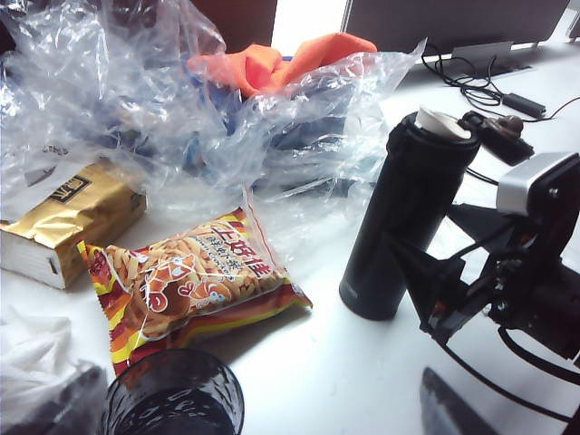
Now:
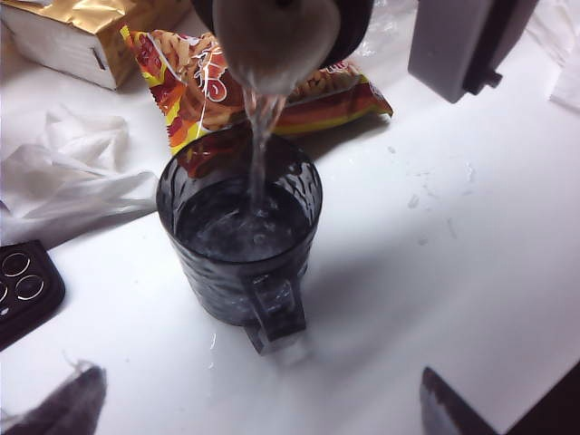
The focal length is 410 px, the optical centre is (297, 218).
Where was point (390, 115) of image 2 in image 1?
[311, 307]
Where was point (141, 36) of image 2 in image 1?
[96, 251]
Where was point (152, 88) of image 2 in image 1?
[100, 296]
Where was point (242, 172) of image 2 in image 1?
[175, 382]
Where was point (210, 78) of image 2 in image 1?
[154, 291]
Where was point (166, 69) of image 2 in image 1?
[115, 281]
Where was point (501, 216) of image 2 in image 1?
[410, 400]
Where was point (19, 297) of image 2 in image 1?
out of view
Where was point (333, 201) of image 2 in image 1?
[261, 393]
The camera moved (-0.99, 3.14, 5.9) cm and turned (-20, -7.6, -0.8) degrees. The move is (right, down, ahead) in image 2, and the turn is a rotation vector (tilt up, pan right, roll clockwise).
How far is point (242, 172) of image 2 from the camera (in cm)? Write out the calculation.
Match in image 1: (175, 382)
Lens distortion: small
With the camera's turn undone = (175, 382) rotated by (20, 7.6, 0.8) degrees = (238, 227)
Shift in y = 227 − 172 = 55 px
Pixels from centre = 227 − 218 = 9 px
Depth = (focal length × move down − pixels from centre × move ahead) / shift = (410 × 3.14 − 9 × 5.9) / 55 = (1287.4 − 53.1) / 55 = 1234.3 / 55 = 22.4 cm
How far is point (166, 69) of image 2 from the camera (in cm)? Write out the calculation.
Match in image 1: (115, 281)
Lens distortion: small
With the camera's turn undone = (115, 281) rotated by (20, 7.6, 0.8) degrees = (176, 134)
Shift in y = 134 − 69 = 65 px
Pixels from centre = 134 − 218 = -84 px
Depth = (focal length × move down − pixels from centre × move ahead) / shift = (410 × 3.14 − (-84) × 5.9) / 65 = (1287.4 − (-495.6)) / 65 = 1783 / 65 = 27.4 cm
